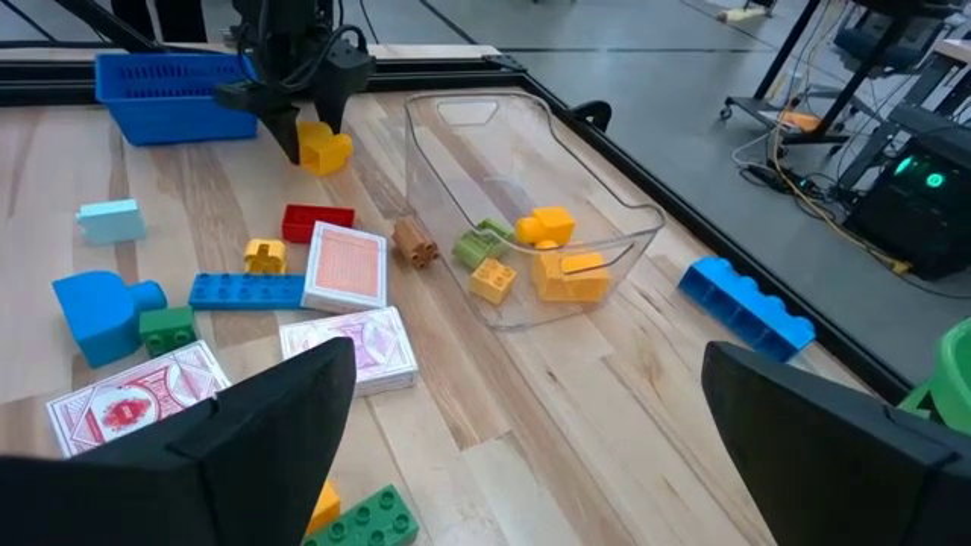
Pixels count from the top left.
[request] Work out which of the blue brick at x=750, y=311 and the small yellow brick at x=493, y=275 is closer to the camera.
[reply] The small yellow brick
[request] What width must the gripper clear to close on the small yellow brick at x=493, y=275? A rough figure will do.
[reply] 3 centimetres
[request] 9 centimetres: is the blue brick at x=750, y=311 wider than that?
[reply] No
